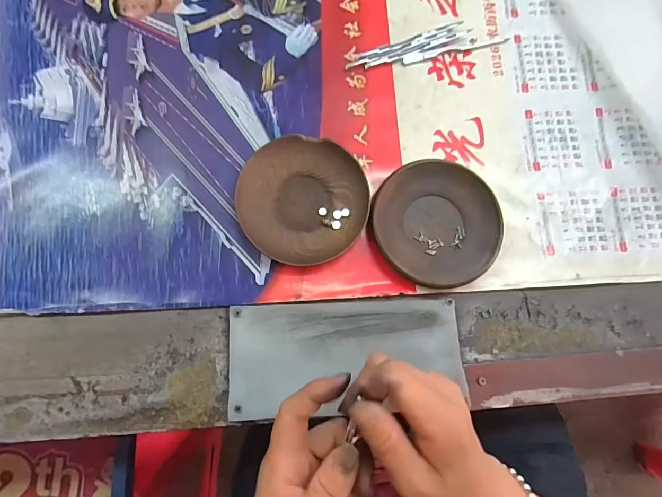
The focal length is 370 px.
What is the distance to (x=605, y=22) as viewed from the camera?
42.2cm

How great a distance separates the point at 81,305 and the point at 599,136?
1.670 feet

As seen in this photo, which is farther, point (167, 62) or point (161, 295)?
point (167, 62)

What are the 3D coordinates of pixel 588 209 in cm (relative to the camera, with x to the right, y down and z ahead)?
(23.9, -3.5, 37.7)

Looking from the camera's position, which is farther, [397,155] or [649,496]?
[649,496]

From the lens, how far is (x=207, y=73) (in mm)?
357

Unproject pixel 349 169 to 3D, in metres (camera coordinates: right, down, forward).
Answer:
(0.015, -0.070, 0.344)

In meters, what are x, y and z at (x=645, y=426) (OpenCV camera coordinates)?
(0.836, 0.480, 1.056)

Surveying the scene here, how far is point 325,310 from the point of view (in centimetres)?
32.3

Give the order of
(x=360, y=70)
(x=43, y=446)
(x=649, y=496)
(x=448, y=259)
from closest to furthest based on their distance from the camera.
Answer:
(x=448, y=259) < (x=360, y=70) < (x=43, y=446) < (x=649, y=496)

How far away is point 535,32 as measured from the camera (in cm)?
41.2

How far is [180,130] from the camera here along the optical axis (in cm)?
34.4

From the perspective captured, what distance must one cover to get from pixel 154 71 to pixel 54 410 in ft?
1.038

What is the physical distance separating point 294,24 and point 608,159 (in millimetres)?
333

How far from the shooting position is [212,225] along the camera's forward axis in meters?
0.330

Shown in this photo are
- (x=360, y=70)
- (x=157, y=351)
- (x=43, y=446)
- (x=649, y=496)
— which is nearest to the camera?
(x=157, y=351)

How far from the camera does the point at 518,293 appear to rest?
1.159 ft

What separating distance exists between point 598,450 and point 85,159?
4.250ft

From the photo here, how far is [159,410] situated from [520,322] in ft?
1.067

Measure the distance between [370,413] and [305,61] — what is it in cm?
32.4

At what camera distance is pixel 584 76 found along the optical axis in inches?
16.04

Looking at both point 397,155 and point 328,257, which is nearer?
point 328,257

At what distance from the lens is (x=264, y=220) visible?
326 millimetres
